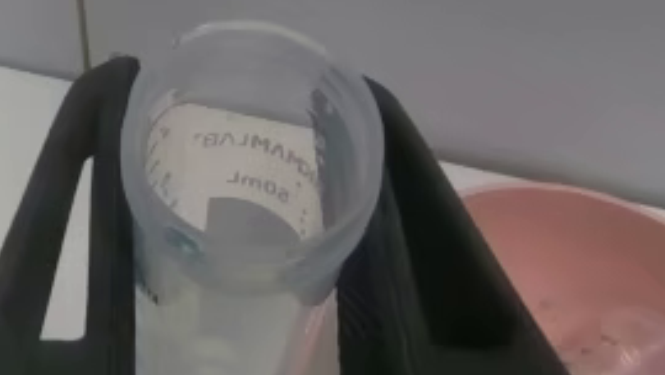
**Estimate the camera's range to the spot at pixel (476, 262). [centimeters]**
about 9.5 centimeters

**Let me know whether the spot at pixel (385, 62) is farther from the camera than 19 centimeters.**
yes

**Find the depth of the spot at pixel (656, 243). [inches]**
about 12.4 inches

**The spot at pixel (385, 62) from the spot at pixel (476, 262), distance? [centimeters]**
about 27.7 centimeters

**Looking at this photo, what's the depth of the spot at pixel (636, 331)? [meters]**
about 0.326 meters

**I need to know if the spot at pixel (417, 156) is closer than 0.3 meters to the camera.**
yes

